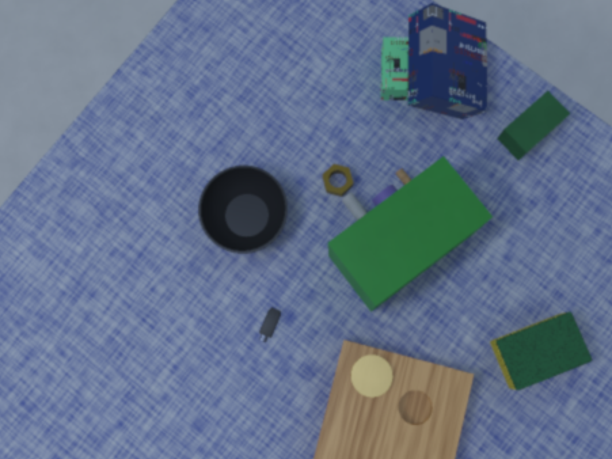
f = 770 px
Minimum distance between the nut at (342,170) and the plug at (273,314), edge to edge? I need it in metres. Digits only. 0.145
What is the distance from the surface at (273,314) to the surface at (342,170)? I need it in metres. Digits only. 0.180
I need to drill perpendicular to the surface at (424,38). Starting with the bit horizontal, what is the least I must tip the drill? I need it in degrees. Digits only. 35
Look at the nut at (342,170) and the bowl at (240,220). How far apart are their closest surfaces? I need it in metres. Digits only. 0.050
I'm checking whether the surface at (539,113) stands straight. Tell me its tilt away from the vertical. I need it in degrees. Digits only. 90
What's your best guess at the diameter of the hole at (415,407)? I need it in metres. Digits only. 0.036
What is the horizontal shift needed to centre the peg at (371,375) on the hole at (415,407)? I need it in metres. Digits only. 0.057
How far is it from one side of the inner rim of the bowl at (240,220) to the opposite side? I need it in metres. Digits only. 0.093
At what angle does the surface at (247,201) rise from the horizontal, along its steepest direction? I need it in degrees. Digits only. 1
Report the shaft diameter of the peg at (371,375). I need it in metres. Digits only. 0.044
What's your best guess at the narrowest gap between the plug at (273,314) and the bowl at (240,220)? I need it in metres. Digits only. 0.067
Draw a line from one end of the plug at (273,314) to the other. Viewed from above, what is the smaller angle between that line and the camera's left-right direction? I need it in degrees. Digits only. 67
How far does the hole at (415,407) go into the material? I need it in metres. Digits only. 0.016
